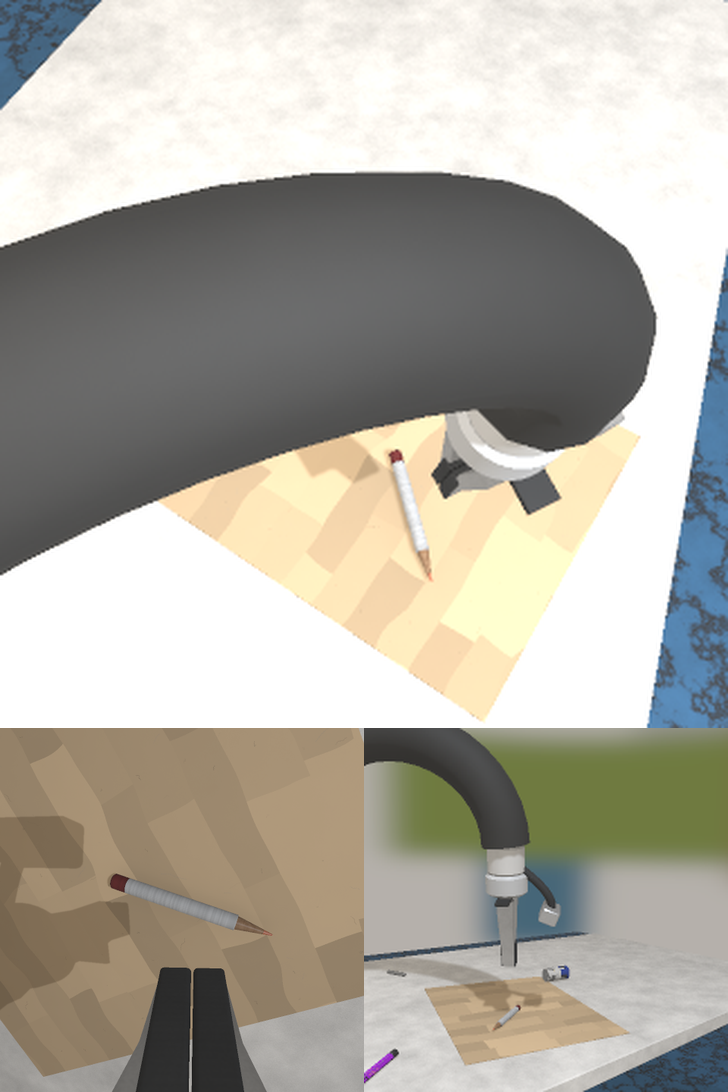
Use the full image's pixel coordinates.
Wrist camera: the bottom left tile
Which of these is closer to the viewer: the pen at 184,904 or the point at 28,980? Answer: pen at 184,904
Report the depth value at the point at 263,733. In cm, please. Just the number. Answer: 16.1
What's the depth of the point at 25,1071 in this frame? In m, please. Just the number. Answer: 0.329
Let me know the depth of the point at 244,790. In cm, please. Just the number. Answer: 17.4
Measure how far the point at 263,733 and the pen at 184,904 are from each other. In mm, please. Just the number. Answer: 110
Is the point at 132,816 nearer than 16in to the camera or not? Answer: Yes
